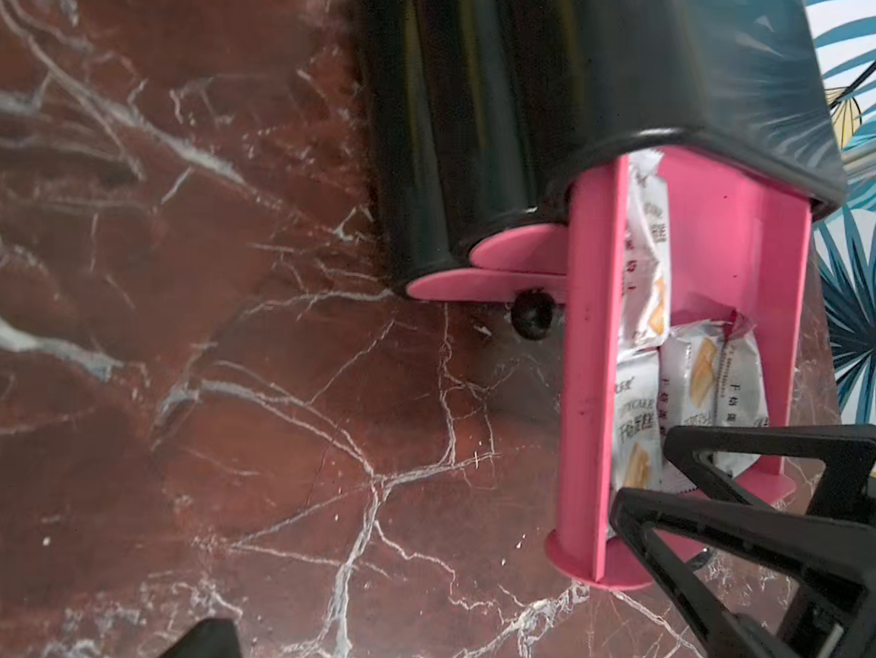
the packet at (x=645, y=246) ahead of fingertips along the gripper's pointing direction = 0.13 m
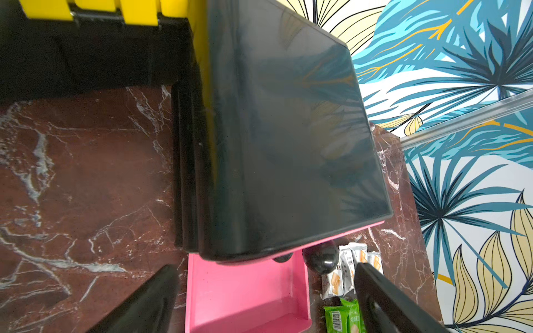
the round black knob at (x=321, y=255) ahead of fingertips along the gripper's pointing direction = 0.05 m
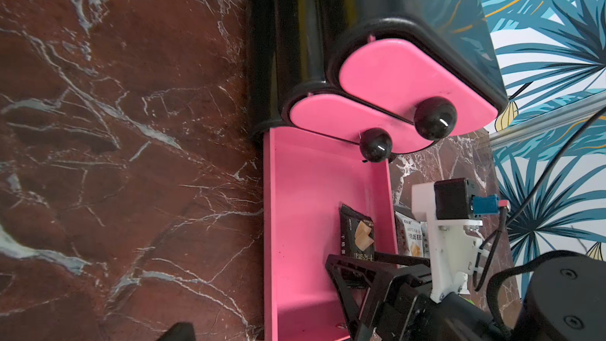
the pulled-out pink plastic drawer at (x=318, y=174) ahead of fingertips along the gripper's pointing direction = 0.21 m
